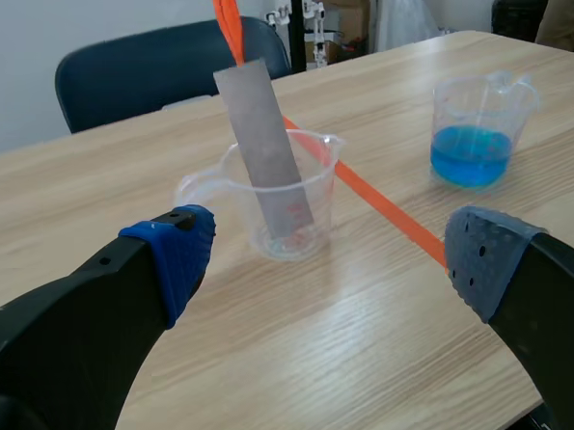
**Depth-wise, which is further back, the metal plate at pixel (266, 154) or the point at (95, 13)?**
the point at (95, 13)

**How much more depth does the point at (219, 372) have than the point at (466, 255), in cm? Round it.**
~14 centimeters

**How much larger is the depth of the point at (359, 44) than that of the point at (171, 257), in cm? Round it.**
~239 centimeters

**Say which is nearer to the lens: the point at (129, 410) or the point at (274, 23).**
the point at (129, 410)

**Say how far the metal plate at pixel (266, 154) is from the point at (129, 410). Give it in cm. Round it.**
~22 centimeters

